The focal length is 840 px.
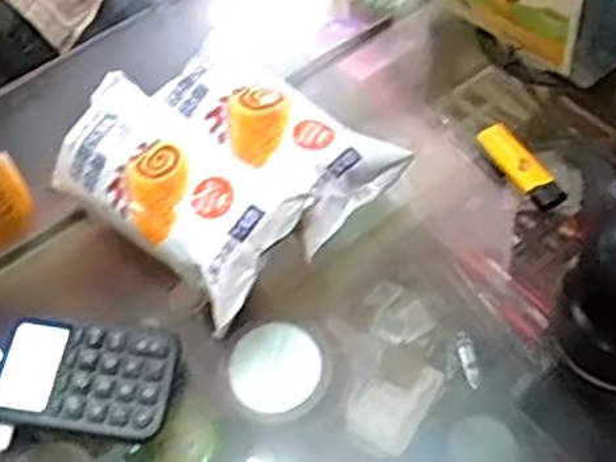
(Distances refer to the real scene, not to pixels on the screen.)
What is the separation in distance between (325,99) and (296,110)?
0.283m

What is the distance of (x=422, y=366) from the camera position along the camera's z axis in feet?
2.518

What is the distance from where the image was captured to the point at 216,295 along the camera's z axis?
1.698 feet

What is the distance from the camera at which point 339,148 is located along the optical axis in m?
0.565

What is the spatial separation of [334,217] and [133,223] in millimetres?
133

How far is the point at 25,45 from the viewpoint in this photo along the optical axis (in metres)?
0.794

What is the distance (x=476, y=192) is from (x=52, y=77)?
513mm

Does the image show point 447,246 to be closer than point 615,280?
No

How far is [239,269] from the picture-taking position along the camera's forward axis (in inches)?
20.32

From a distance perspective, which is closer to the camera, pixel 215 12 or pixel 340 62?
pixel 340 62

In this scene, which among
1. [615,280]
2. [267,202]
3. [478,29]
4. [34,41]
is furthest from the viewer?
[34,41]

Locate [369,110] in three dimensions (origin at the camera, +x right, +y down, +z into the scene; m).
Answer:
(0.062, -0.122, 0.849)

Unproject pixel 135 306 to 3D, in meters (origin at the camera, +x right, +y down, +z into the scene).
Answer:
(-0.131, 0.057, 0.633)

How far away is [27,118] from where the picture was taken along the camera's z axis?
997 millimetres

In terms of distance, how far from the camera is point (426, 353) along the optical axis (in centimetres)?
78.4

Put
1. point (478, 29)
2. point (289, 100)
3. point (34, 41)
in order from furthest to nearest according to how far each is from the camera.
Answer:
point (34, 41) > point (478, 29) > point (289, 100)

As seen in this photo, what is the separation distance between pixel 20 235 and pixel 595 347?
389mm

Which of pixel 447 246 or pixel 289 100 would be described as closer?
pixel 289 100

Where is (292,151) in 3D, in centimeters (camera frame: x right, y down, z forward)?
(-1.1, -5.3, 56.2)

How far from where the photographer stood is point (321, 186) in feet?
1.817

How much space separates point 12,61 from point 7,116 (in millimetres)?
198

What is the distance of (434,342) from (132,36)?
515mm

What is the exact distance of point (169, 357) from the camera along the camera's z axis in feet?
1.697
